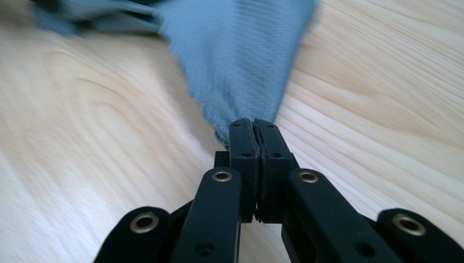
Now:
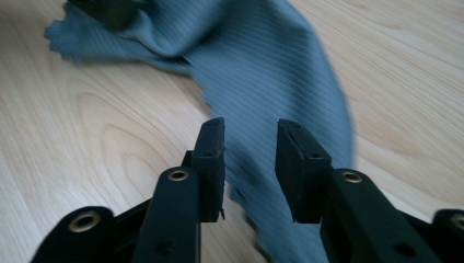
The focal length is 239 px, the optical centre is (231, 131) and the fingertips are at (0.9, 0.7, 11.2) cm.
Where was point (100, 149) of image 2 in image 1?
[70, 99]
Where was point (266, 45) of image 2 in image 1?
out of view
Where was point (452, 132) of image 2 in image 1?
[403, 72]
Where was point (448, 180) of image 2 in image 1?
[398, 112]
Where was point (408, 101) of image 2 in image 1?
[364, 47]
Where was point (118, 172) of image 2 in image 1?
[90, 118]
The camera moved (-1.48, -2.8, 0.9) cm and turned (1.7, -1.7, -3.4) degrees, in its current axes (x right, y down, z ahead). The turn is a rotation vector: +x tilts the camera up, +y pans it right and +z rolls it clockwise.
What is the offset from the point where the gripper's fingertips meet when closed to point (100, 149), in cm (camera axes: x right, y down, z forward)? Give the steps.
Same point in image 1: (70, 99)
Lens distortion: small
Without the rotation = (70, 99) rotated by (-1.7, 1.7, 3.4) degrees = (83, 98)
Shift in y = 98 - 149 = -51 px
Pixels from centre = 98 - 131 = -33 px
Depth = (focal length · move down - pixels from centre · move ahead) / shift = (239 · (-2.8) - (-33) · 0.9) / (-51) = (-669.2 - (-29.7)) / (-51) = -639.5 / (-51) = 12.5 cm
Right of the camera = (x - centre x) · depth / focal length = (100 - 231) · 12.5 / 239 = -6.9 cm
Down from the camera = (y - centre y) · depth / focal length = (149 - 131) · 12.5 / 239 = 0.9 cm
Offset = (right, down, depth) - fingertips = (-6.9, 0.9, 12.5) - (0.9, 0.7, 11.2) = (-7.8, 0.2, 1.3) cm
If I closed now, would that point be between the fingertips? no
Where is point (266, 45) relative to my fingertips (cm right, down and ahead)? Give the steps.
Same point in image 1: out of view, so can't triangulate
Estimated depth ≈ 13.0 cm
Right of the camera = (x - centre x) · depth / focal length = (266 - 231) · 13.0 / 239 = 1.9 cm
Down from the camera = (y - centre y) · depth / focal length = (45 - 131) · 13.0 / 239 = -4.7 cm
Offset = (right, down, depth) - fingertips = (1.9, -4.7, 13.0) - (0.9, 0.7, 11.2) = (1.0, -5.4, 1.8) cm
If I closed now, would that point be between the fingertips? no
